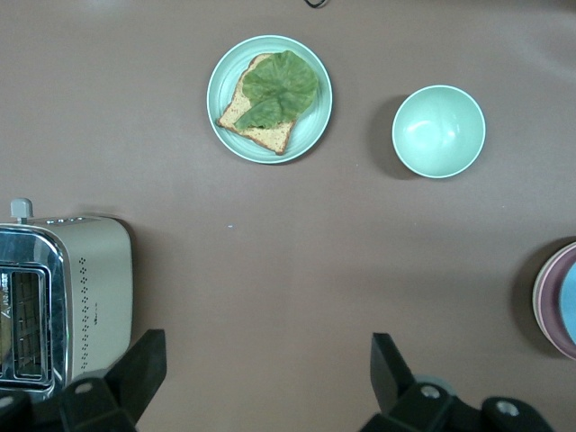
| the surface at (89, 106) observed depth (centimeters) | 59 |
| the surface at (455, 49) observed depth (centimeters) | 54 |
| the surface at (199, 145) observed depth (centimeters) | 58 |
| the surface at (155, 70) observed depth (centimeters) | 58 |
